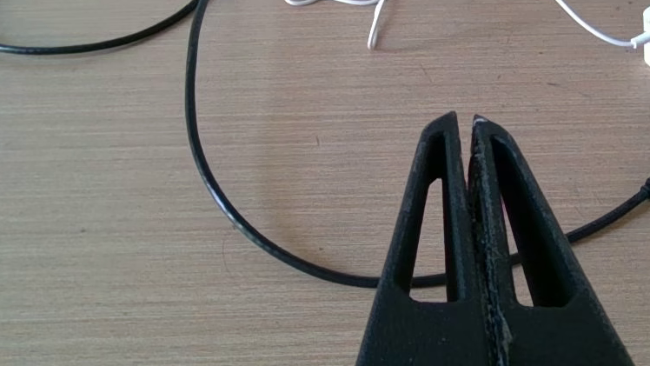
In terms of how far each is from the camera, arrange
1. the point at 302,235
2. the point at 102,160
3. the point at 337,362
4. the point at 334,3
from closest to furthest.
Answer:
the point at 337,362 → the point at 302,235 → the point at 102,160 → the point at 334,3

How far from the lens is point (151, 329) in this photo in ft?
0.943

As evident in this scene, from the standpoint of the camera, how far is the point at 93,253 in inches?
12.63

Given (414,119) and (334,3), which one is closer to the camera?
(414,119)

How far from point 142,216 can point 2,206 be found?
0.083 m

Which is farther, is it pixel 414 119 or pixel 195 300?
pixel 414 119

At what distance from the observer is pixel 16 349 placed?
0.292 m

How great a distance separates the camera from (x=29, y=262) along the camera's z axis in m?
0.324

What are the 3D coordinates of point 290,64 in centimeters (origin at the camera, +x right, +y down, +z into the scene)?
(-2.3, -8.2, 40.0)

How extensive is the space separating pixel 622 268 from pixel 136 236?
25.3cm

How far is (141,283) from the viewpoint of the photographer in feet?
0.998

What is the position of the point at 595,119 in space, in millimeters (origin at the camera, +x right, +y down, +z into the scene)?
(166, -39, 328)

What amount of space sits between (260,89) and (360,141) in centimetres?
8.5

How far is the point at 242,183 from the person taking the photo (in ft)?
1.114

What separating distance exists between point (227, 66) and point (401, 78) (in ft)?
0.401

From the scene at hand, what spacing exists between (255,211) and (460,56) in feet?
0.577

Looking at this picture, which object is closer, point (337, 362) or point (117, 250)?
point (337, 362)

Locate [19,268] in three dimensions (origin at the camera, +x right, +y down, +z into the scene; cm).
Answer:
(-15.5, 4.3, 32.2)

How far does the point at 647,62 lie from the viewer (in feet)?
1.147

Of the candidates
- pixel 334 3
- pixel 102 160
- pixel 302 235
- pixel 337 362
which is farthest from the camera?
pixel 334 3

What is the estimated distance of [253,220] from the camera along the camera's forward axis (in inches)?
12.64

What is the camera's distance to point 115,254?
31.9 cm

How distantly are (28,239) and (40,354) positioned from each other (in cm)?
7.2
